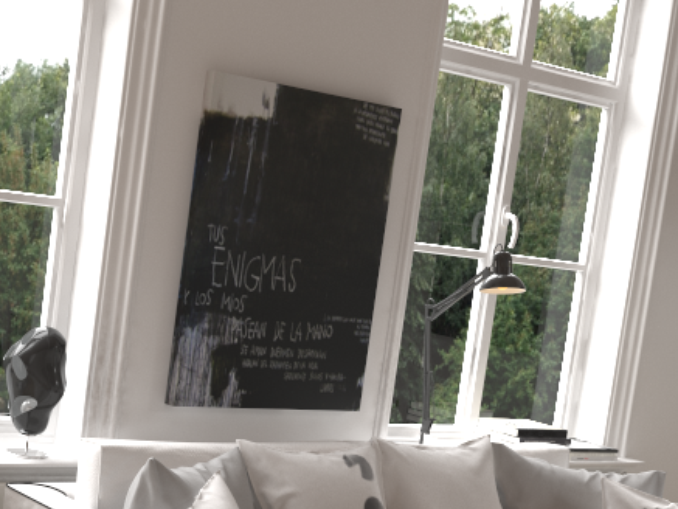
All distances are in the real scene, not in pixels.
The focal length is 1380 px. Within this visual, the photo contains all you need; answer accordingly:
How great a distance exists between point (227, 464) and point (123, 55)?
1.11 metres

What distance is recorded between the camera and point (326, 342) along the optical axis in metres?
4.03

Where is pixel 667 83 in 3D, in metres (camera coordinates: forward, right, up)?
(5.01, 1.15, 0.59)

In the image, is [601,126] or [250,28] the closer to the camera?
[250,28]

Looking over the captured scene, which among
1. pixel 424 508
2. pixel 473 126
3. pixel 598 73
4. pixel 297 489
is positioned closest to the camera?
pixel 297 489

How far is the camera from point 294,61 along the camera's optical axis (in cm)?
391

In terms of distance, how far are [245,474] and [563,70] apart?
2171 mm

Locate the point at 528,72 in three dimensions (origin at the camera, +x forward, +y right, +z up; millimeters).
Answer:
(4772, 632, 609)

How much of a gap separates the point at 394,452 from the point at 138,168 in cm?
103

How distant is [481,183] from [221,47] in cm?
131

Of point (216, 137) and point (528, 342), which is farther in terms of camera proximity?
point (528, 342)

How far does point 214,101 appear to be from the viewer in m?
3.70

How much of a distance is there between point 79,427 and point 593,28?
244 centimetres

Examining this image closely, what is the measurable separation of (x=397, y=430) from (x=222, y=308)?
105 centimetres

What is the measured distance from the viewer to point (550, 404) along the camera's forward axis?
508cm

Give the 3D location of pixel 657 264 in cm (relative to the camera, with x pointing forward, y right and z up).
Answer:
(504, 113, -4)

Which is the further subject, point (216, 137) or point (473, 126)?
point (473, 126)

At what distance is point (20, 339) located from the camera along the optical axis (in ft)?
11.4

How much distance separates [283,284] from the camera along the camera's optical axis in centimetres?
391

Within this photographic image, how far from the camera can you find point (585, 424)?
5.09 m

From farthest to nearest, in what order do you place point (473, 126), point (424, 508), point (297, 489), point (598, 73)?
point (598, 73) > point (473, 126) > point (424, 508) > point (297, 489)

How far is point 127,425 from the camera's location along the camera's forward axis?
144 inches

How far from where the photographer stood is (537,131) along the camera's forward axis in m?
4.88
